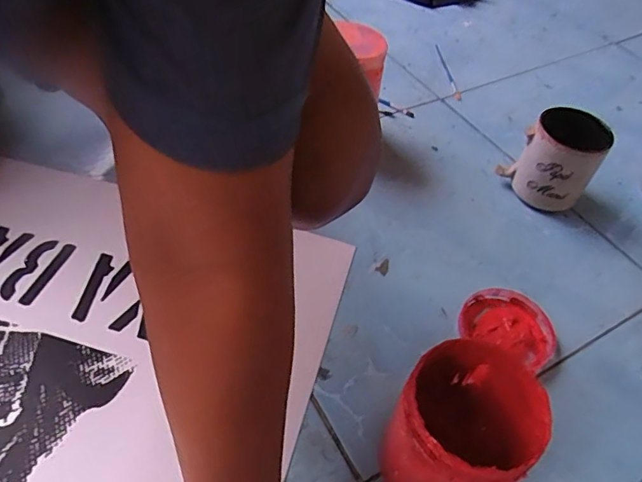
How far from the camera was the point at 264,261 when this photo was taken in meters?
0.232

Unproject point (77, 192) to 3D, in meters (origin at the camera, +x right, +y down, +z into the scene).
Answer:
(-0.287, -0.057, 0.574)

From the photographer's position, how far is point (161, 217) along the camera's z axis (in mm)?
216

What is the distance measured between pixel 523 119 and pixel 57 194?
2.065 ft

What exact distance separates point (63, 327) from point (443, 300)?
372mm

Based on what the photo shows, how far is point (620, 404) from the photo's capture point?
1.441 ft

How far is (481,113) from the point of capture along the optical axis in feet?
2.334

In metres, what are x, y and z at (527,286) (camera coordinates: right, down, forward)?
(0.219, 0.048, 0.516)

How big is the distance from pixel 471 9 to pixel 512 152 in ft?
1.318

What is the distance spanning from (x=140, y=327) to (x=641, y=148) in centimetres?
68.1

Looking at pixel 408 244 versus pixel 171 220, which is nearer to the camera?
pixel 171 220

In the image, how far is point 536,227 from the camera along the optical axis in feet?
1.900

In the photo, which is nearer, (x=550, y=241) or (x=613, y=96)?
(x=550, y=241)

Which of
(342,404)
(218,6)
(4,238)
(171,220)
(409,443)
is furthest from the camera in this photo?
(4,238)

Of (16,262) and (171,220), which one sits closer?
(171,220)

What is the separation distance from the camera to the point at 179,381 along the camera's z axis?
262mm

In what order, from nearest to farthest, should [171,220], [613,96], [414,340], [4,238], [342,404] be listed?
[171,220] < [342,404] < [414,340] < [4,238] < [613,96]

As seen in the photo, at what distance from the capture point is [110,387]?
0.424 meters

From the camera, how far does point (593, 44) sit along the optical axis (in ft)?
2.856

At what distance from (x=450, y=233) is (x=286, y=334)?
36.3cm

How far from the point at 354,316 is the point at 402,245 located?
0.374 ft

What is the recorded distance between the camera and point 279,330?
0.815 feet

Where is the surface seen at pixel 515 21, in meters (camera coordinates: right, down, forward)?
(0.368, -0.416, 0.922)
